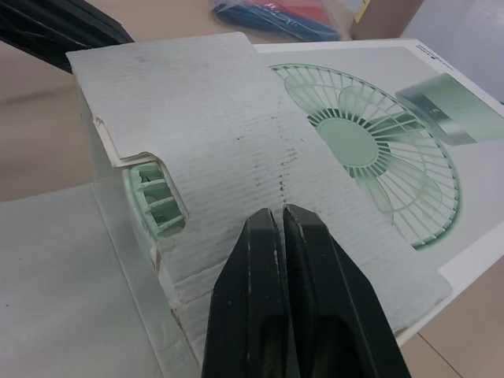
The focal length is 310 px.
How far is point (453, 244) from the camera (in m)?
0.12
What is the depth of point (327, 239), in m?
0.08
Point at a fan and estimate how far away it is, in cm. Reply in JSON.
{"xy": [387, 150], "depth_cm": 14.7}
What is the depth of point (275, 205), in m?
0.11
